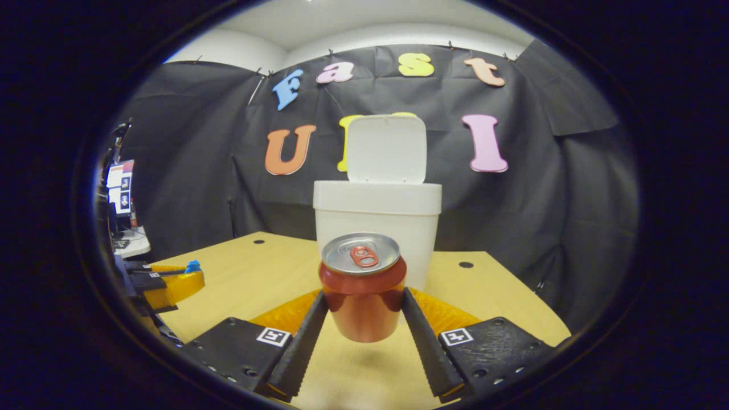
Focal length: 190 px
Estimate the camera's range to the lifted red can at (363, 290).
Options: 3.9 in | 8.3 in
3.9 in
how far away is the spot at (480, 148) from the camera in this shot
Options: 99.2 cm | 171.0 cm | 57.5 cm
57.5 cm
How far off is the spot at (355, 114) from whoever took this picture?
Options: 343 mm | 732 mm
732 mm
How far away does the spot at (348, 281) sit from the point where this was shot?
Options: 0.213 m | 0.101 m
0.101 m
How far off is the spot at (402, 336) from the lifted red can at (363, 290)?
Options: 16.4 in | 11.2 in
11.2 in
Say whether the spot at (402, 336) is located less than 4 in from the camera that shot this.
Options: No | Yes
No
